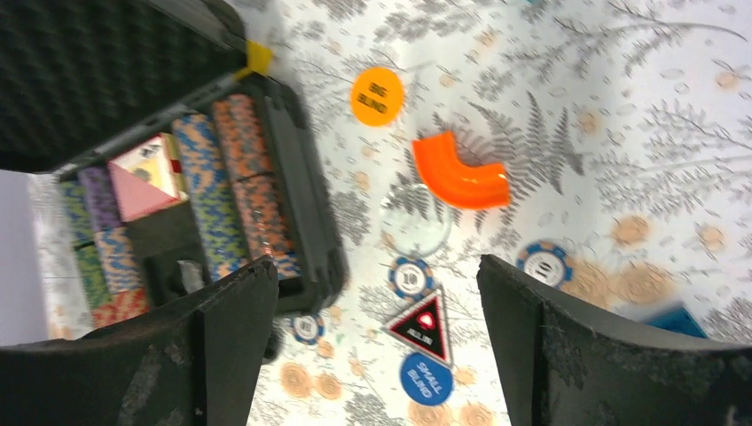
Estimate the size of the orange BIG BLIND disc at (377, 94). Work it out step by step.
Real size: about 4.9 cm
Endpoints: (377, 67), (377, 126)
Size in pixels = 126 - 67 = 59 px
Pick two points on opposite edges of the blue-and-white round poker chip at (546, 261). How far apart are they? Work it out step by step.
Real size: about 3.8 cm
Endpoints: (524, 249), (571, 275)
Size in pixels = sqrt((571 - 524)^2 + (275 - 249)^2) = 54 px
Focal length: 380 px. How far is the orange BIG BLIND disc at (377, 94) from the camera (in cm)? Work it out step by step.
Distance = focal length * real size / size in pixels = 380 * 4.9 / 59 = 31.6 cm
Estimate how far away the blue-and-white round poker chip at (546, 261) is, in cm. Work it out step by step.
Distance = focal length * real size / size in pixels = 380 * 3.8 / 54 = 26.7 cm
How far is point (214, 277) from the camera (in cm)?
33.6
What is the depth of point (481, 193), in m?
0.289
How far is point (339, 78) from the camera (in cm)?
34.1
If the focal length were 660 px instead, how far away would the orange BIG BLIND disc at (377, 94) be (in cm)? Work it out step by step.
Distance = focal length * real size / size in pixels = 660 * 4.9 / 59 = 54.8 cm
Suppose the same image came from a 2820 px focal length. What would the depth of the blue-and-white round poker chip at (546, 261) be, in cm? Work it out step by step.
Distance = focal length * real size / size in pixels = 2820 * 3.8 / 54 = 198.4 cm
